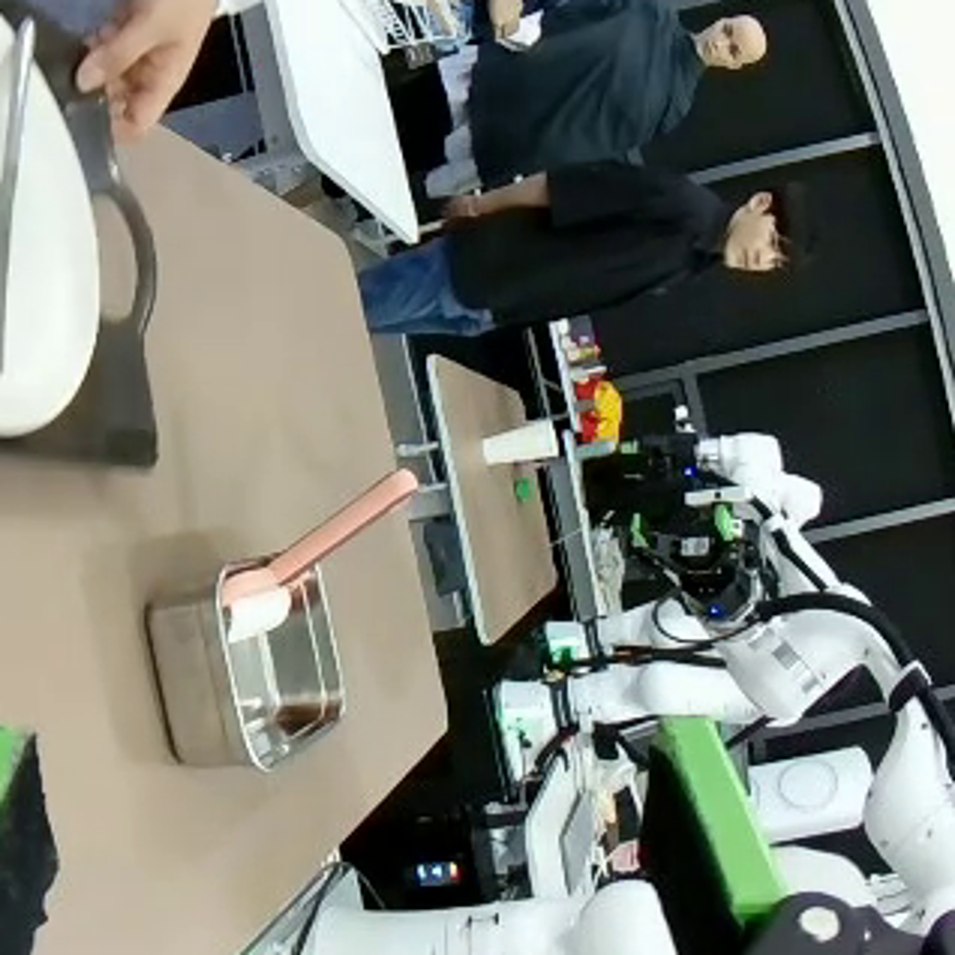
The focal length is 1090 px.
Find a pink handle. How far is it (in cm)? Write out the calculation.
Location: (391, 488)
Edges: (274, 576), (413, 476)
Span in pixels = sqrt((413 - 274)**2 + (576 - 476)**2) = 171 px
Actual span ~ 10.7 cm
Depth = focal length * actual span / span in pixels = 1090 * 10.7 / 171 = 68.2 cm
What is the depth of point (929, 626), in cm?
326.0
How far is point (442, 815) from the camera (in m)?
2.06
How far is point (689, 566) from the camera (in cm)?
115.8
